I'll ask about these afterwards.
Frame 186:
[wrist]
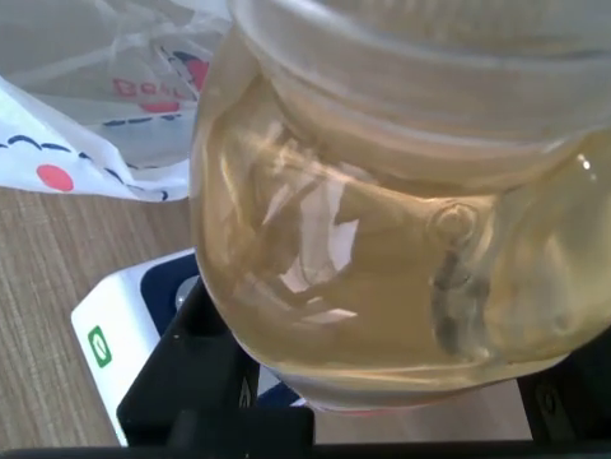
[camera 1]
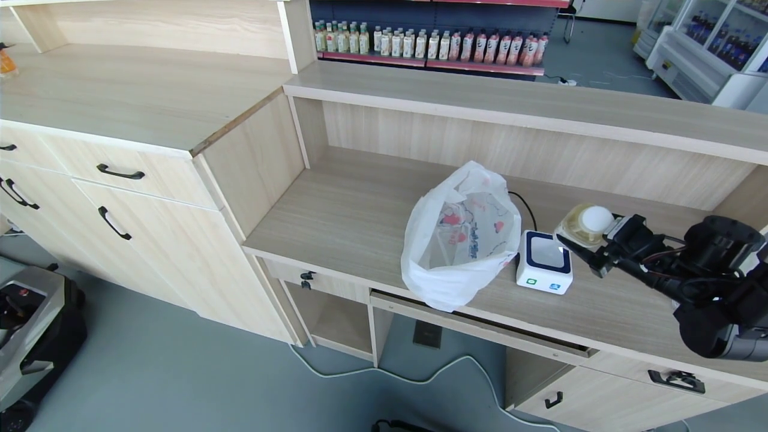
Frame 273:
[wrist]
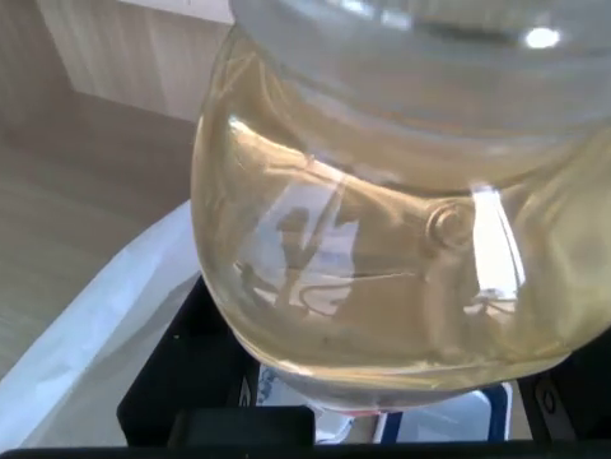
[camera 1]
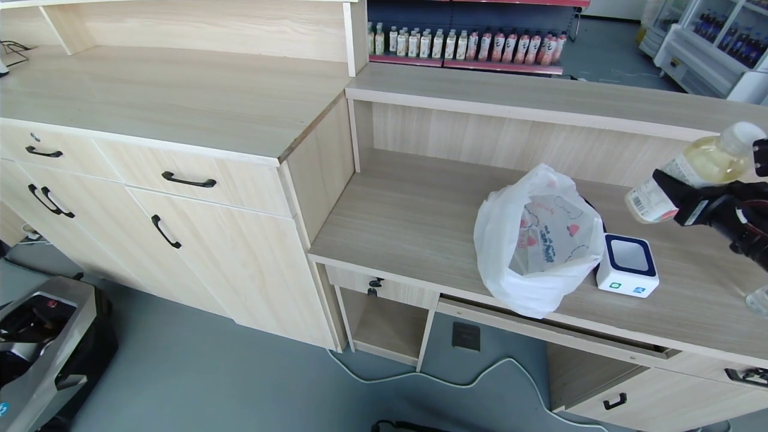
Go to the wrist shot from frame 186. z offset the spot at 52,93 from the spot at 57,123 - 10.2cm
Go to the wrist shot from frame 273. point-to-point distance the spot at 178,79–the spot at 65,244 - 27.5cm
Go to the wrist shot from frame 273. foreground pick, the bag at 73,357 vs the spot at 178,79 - the bag at 73,357
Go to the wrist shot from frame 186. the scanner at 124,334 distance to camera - 17.4cm
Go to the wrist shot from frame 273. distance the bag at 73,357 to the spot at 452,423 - 26.5cm
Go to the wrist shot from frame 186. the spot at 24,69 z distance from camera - 26.2cm
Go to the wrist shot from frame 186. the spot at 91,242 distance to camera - 23.3cm
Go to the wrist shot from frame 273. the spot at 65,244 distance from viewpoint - 50.2cm
